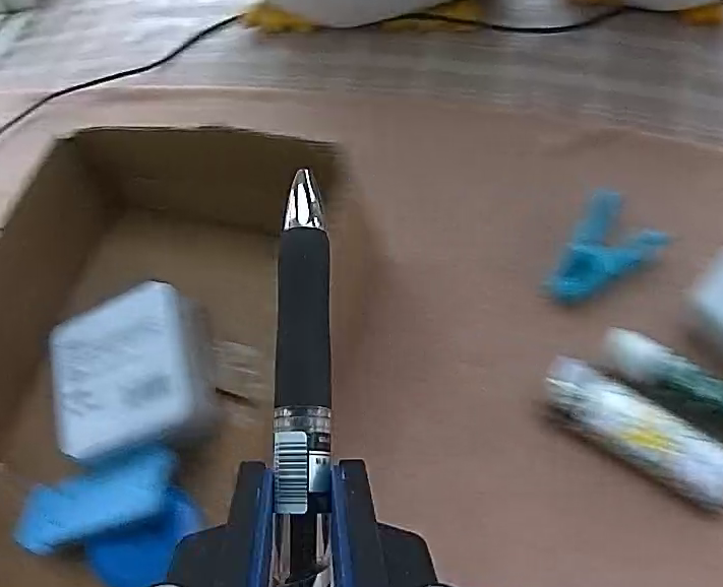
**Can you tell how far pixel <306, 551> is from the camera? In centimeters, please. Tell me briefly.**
I'd say 10.4 centimetres.

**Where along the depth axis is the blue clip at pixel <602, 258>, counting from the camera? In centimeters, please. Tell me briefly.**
23.8 centimetres or so.

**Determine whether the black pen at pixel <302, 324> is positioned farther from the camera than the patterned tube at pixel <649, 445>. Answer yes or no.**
no

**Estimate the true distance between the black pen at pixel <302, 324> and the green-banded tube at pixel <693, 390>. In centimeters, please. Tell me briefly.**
My estimate is 15.6 centimetres.

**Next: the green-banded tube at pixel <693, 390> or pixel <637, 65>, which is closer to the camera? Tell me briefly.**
Looks like the green-banded tube at pixel <693, 390>.

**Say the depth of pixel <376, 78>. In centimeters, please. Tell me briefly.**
Somewhere near 33.8 centimetres.

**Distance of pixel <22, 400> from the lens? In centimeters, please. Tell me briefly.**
Looks like 29.0 centimetres.

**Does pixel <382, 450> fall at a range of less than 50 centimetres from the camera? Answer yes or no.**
yes

